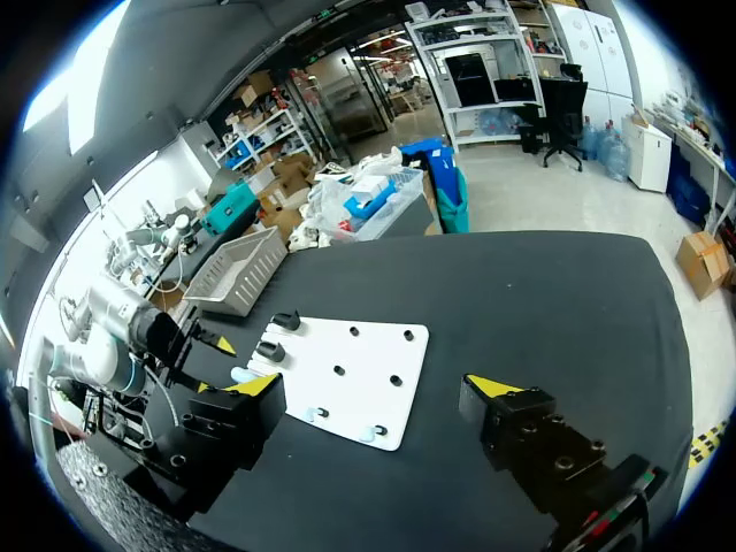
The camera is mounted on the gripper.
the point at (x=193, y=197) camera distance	345.0 cm.
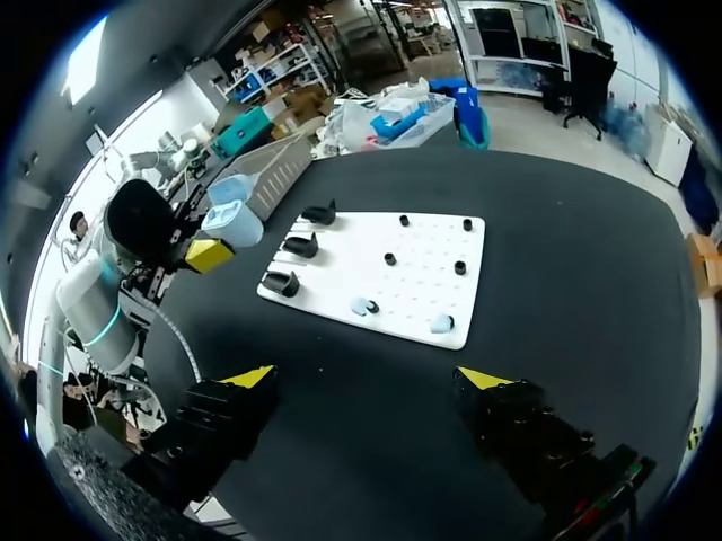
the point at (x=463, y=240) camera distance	25.2 cm.
